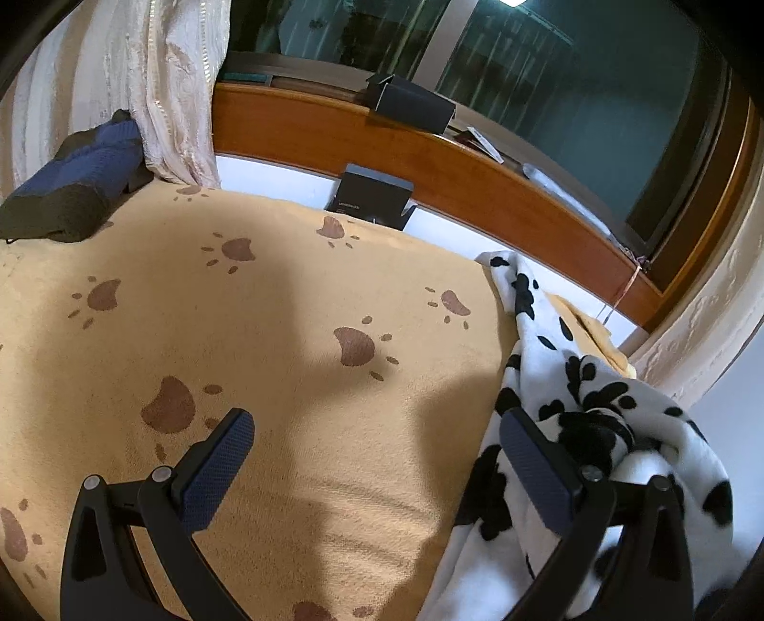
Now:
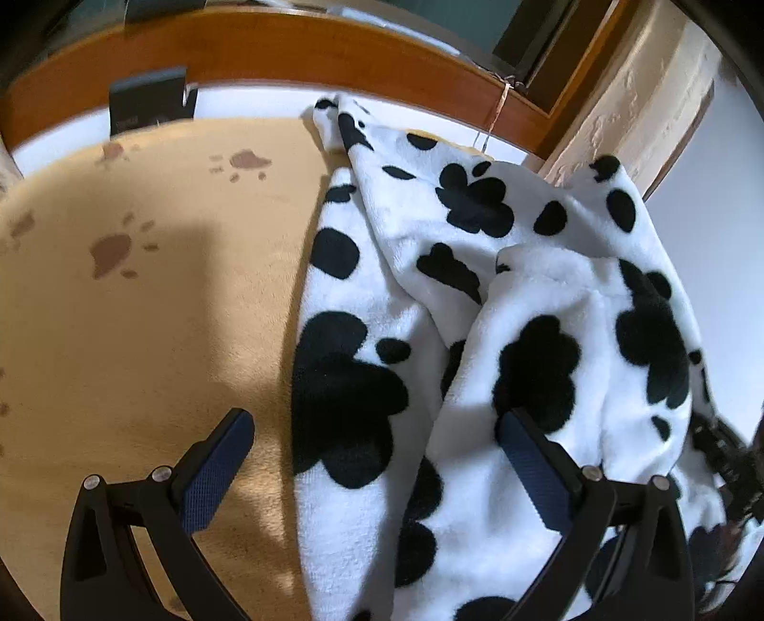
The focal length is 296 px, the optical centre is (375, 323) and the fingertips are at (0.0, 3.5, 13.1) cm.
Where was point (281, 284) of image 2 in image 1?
[477, 427]
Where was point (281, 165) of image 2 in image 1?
[476, 318]
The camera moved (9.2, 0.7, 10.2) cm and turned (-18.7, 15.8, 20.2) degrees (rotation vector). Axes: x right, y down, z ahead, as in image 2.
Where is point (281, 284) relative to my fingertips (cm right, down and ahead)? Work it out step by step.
Match in image 1: (477, 427)
Lens distortion: too large to triangulate
Depth ≈ 17.3 cm
Right of the camera ≈ -5.8 cm
Down from the camera ≈ -2.4 cm
Offset = (right, down, depth) − fingertips = (-5.8, -2.4, 17.3) − (0.0, 3.5, 13.1) = (-5.8, -5.9, 4.2) cm
Between the fingers? no
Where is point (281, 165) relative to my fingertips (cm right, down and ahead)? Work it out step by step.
Match in image 1: (476, 318)
Lens distortion: too large to triangulate
Depth ≈ 24.8 cm
Right of the camera ≈ -9.2 cm
Down from the camera ≈ -15.5 cm
Offset = (right, down, depth) − fingertips = (-9.2, -15.5, 24.8) − (0.0, 3.5, 13.1) = (-9.2, -19.0, 11.7) cm
Between the fingers? no
